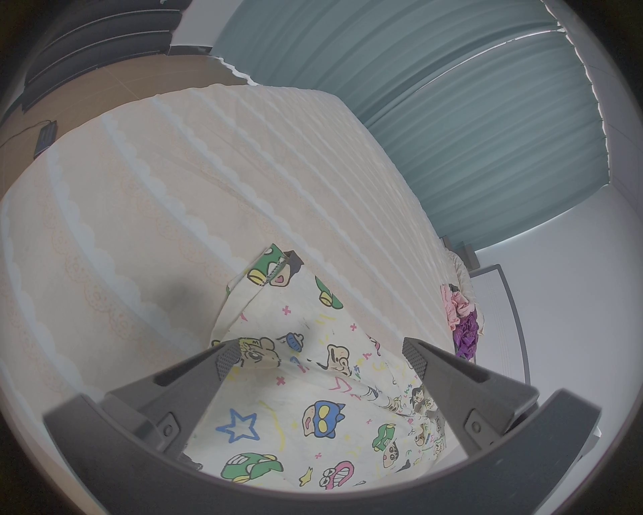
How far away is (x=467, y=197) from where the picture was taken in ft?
4.17

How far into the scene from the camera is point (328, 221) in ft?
0.90

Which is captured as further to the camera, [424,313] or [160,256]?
[424,313]

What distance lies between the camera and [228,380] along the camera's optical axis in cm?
10.1

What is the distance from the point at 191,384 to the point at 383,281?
1.088ft

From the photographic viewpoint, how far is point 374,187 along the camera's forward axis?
0.51m

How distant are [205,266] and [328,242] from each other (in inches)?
6.58

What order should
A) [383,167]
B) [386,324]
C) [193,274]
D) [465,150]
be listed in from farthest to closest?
[465,150]
[383,167]
[386,324]
[193,274]

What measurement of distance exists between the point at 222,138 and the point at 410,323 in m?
0.48

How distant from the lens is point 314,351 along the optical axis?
0.15 meters

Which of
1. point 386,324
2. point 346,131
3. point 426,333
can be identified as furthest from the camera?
point 346,131

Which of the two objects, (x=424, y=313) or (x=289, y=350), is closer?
(x=289, y=350)

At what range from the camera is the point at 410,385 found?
260 millimetres

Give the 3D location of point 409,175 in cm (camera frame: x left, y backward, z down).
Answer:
(-77.0, -133.2, -71.0)

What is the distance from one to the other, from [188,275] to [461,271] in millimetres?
1728

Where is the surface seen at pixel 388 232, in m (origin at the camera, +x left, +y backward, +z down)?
(-0.181, -0.447, -0.065)

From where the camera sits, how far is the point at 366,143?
719 millimetres

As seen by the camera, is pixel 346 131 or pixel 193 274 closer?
pixel 193 274

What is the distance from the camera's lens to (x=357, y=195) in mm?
397

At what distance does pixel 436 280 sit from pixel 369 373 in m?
0.64

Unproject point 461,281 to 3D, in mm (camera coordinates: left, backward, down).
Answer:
(-1145, -1175, 196)

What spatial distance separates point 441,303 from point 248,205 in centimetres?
77.2

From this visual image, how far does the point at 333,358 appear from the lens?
0.17 m
